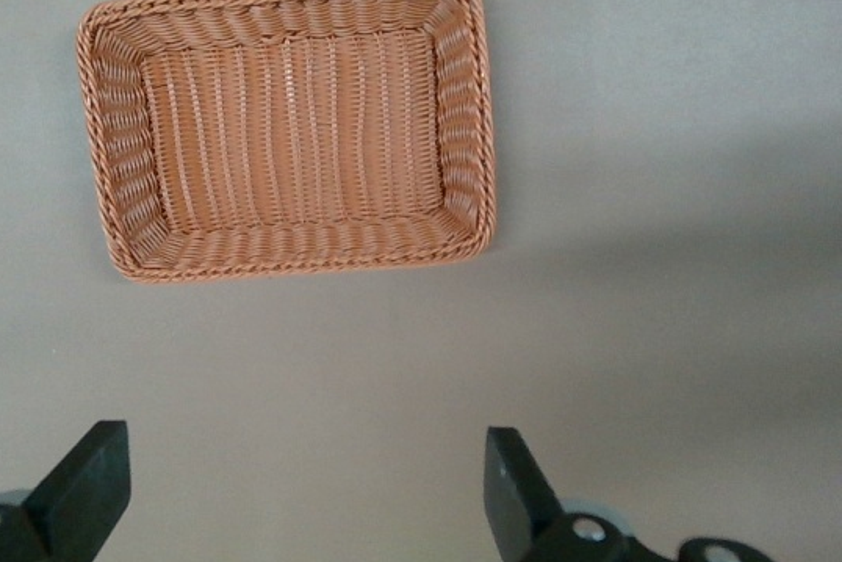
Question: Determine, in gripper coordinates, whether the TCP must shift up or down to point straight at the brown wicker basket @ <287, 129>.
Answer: Up

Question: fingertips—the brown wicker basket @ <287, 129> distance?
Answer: Approx. 0.443 metres

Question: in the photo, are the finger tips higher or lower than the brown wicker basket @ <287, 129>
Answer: Lower

